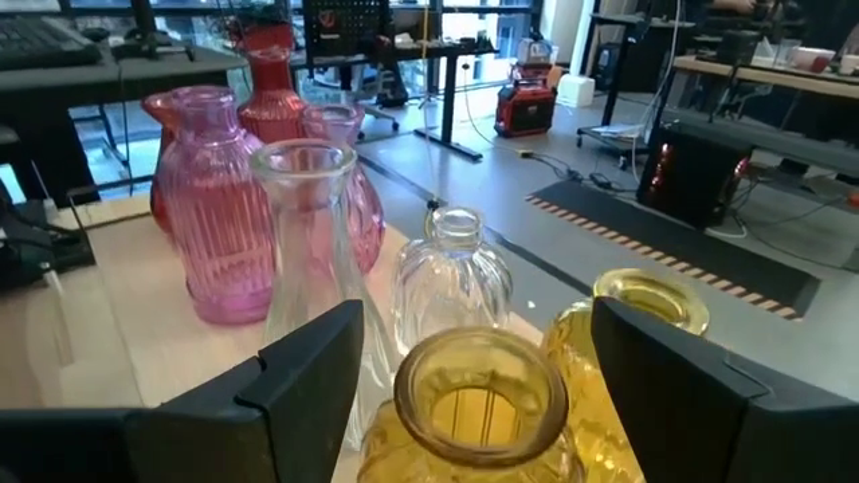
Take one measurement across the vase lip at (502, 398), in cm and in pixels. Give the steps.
Real size: about 3.6 cm
Edge pixels: (393, 398), (567, 398)
Size in pixels = 567 - 393 = 174 px
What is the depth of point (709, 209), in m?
2.394
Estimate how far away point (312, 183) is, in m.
0.152
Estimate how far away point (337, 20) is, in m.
2.261
